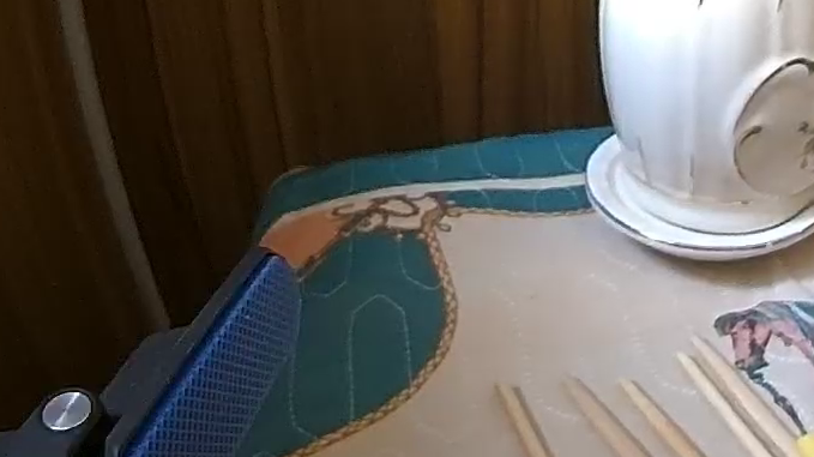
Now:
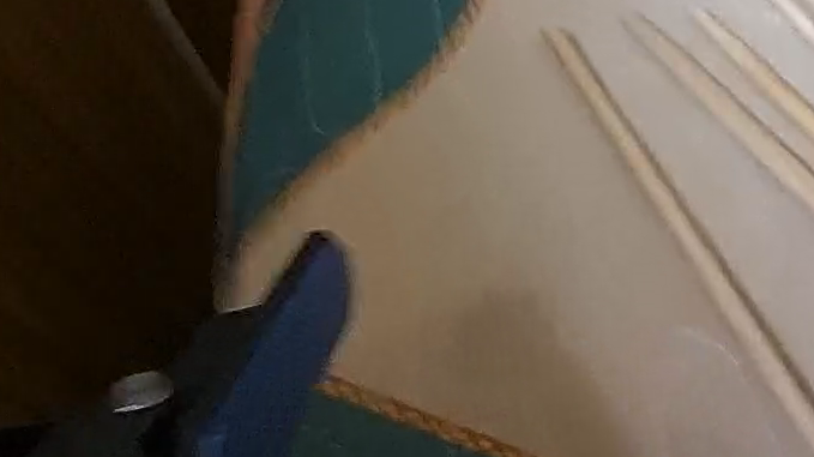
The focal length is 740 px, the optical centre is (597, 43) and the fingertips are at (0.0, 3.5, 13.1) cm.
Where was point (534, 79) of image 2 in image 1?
[481, 420]
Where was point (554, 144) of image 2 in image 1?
out of view
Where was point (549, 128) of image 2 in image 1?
out of view
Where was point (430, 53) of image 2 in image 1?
[400, 388]
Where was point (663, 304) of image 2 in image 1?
out of view
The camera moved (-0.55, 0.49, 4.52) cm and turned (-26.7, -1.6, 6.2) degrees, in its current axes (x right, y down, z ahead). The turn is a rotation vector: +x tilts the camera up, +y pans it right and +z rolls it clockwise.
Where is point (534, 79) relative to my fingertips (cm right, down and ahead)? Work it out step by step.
Same point in image 1: (481, 420)
Lens distortion: too large to triangulate
Estimated depth ≈ 18.3 cm
Right of the camera = (x - centre x) * depth / focal length = (534 - 597) * 18.3 / 740 = -1.6 cm
Down from the camera = (y - centre y) * depth / focal length = (79 - 43) * 18.3 / 740 = 0.9 cm
Offset = (right, down, depth) - fingertips = (-1.6, 0.9, 18.3) - (0.0, 3.5, 13.1) = (-1.6, -2.6, 5.2) cm
Is that point where the fingertips would close? no
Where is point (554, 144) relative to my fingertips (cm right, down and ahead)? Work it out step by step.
Same point in image 1: out of view, so can't triangulate
Estimated depth ≈ 16.9 cm
Right of the camera = (x - centre x) * depth / focal length = (554 - 597) * 16.9 / 740 = -1.0 cm
Down from the camera = (y - centre y) * depth / focal length = (144 - 43) * 16.9 / 740 = 2.3 cm
Offset = (right, down, depth) - fingertips = (-1.0, 2.3, 16.9) - (0.0, 3.5, 13.1) = (-1.0, -1.2, 3.8) cm
Is that point where the fingertips would close? no
